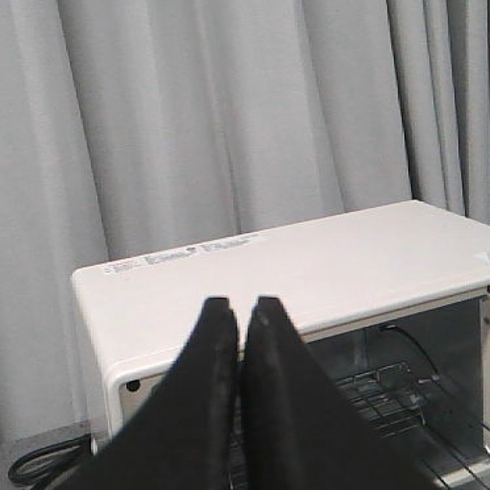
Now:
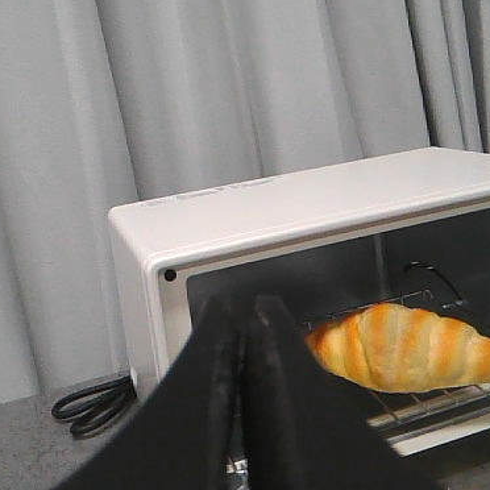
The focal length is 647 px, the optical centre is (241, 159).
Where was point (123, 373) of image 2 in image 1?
[85, 427]
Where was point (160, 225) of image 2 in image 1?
[125, 309]
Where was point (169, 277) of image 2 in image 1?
[132, 387]
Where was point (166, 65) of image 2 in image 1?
[139, 102]
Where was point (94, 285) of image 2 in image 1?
[56, 330]
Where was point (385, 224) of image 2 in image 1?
[366, 320]
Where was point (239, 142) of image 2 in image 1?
[213, 181]
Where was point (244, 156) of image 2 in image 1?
[218, 194]
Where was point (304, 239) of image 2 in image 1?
hidden
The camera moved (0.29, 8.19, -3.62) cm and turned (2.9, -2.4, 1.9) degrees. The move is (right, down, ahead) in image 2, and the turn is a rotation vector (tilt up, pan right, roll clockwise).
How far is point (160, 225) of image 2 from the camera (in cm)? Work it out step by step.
Match in image 1: (125, 309)
Lens distortion: small
Without the rotation = (125, 309) rotated by (-2.9, 2.4, -1.9) degrees = (157, 346)
Disparity in y = 346 - 225 = 121 px
Pixels from centre = 346 - 159 = 187 px
Depth = (focal length * move down - pixels from centre * move ahead) / disparity = (647 * 8.19 - 187 * (-3.62)) / 121 = (5298.93 - (-676.94)) / 121 = 5975.87 / 121 = 49.4 cm
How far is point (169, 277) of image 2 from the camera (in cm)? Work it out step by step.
Match in image 1: (132, 387)
Lens distortion: small
Without the rotation = (132, 387) rotated by (-2.9, 2.4, -1.9) degrees = (166, 426)
Disparity in y = 426 - 277 = 149 px
Pixels from centre = 426 - 159 = 267 px
Depth = (focal length * move down - pixels from centre * move ahead) / disparity = (647 * 8.19 - 267 * (-3.62)) / 149 = (5298.93 - (-966.54)) / 149 = 6265.47 / 149 = 42.1 cm
